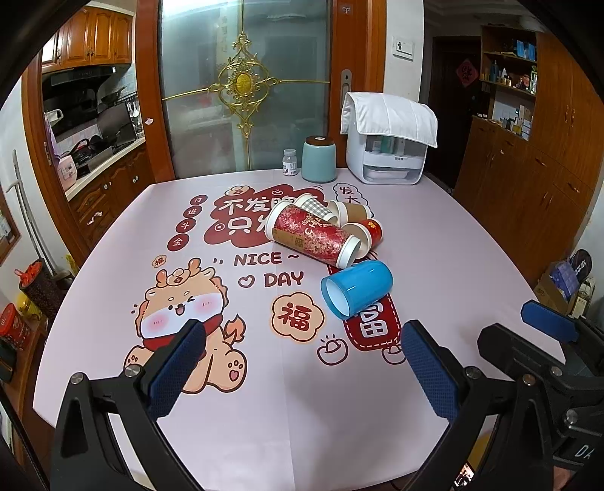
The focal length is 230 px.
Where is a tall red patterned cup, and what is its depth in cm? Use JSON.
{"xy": [290, 226], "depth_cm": 42.3}
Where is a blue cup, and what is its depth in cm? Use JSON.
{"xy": [359, 285], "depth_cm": 33.1}
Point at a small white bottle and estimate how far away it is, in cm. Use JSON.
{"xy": [290, 161], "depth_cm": 72.8}
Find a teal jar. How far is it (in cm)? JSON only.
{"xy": [319, 148], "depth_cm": 64.2}
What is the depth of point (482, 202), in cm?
162.4
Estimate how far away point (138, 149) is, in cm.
158.4
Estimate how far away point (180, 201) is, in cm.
63.9
